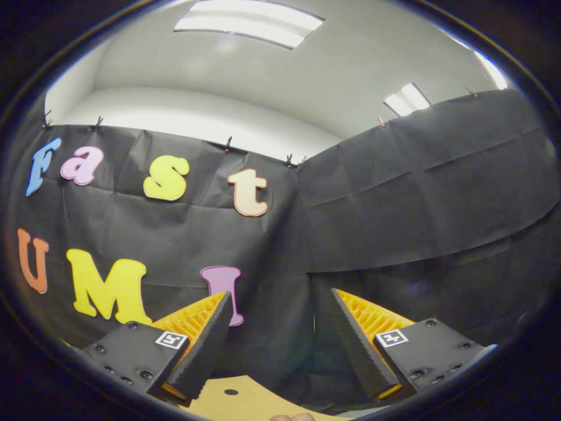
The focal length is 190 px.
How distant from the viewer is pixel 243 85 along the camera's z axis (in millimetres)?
2389

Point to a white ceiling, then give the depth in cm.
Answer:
(256,76), 221.8 cm

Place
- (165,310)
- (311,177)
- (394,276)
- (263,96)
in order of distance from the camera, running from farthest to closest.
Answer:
(263,96) → (311,177) → (394,276) → (165,310)

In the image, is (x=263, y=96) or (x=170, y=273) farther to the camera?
(x=263, y=96)

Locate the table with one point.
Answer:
[241, 400]

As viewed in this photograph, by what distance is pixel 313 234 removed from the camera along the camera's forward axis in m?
1.222

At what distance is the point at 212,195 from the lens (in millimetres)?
1074

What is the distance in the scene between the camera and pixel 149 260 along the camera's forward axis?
681mm

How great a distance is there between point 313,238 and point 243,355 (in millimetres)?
934

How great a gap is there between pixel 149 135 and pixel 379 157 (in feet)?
4.784

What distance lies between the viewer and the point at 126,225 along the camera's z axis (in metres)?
0.683

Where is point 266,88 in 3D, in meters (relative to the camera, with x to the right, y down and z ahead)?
(-0.230, -2.280, 2.464)

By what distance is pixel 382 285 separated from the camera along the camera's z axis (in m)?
0.766

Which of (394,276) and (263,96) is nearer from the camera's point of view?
(394,276)

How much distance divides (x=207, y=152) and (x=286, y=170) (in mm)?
667

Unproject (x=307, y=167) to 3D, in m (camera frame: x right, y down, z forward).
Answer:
(0.218, -0.391, 1.458)

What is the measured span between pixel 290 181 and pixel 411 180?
938 mm

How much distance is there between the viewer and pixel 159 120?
1675 millimetres

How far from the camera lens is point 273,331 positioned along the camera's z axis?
866mm
